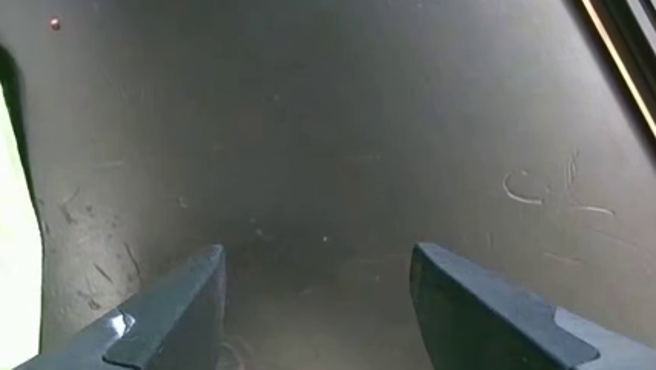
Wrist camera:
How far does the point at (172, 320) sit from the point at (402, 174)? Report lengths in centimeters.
19.4 cm.
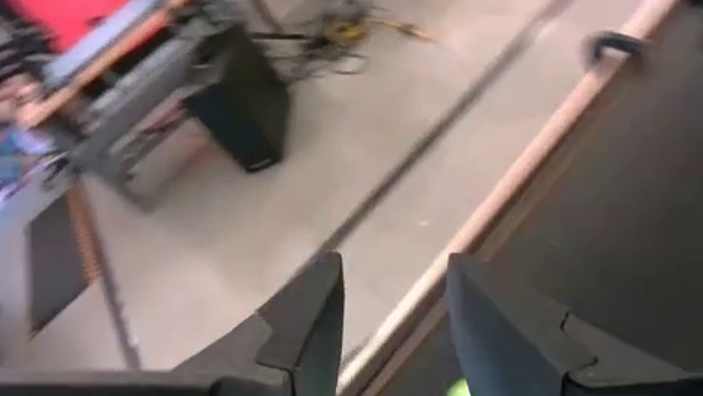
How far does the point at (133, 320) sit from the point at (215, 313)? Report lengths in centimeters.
53.0 cm.
